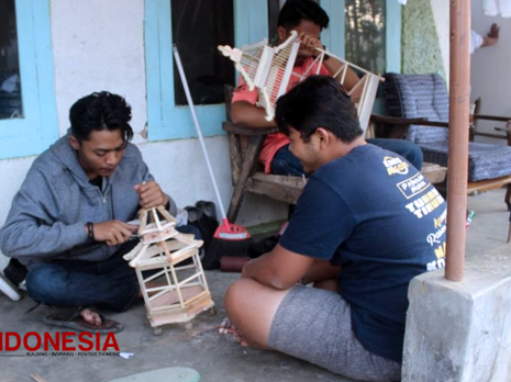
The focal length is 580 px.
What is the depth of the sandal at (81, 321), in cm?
242.4
